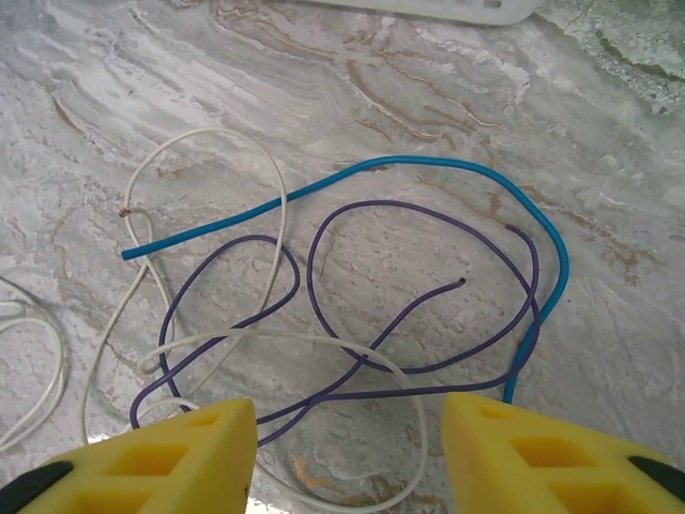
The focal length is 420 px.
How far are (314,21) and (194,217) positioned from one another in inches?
4.03

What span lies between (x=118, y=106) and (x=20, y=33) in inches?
2.71

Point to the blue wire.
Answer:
(428, 160)

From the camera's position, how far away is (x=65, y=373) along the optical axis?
0.157m

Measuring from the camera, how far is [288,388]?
0.149 metres

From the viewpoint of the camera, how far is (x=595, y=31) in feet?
0.566

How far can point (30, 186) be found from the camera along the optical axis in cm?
17.8

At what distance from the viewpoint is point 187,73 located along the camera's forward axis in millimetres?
185

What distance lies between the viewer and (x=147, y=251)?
0.160 metres

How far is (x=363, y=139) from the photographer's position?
0.556ft

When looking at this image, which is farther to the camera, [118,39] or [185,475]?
[118,39]

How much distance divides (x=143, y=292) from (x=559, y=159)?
0.556ft

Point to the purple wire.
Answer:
(391, 201)

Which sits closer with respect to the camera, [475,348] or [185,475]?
[185,475]

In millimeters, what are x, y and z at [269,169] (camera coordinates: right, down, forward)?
(-30, -36, 170)

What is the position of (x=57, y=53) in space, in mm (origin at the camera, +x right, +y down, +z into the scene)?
(-134, -96, 194)

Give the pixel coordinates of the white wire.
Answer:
(283, 214)

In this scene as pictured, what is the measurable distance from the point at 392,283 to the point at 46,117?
17.1cm

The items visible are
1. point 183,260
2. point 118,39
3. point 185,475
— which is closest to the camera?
point 185,475

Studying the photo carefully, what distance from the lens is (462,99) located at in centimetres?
17.0
